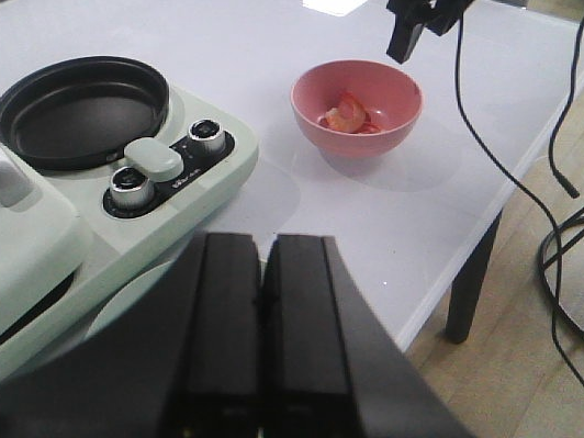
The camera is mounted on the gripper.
Q1. is the pink bowl near (x=390, y=97) thinner than 22 centimeters across
A1. Yes.

